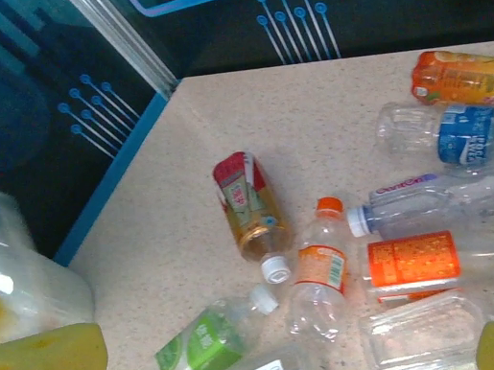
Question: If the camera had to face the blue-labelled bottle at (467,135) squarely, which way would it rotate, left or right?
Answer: right

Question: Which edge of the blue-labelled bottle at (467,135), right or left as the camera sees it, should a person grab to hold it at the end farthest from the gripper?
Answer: right

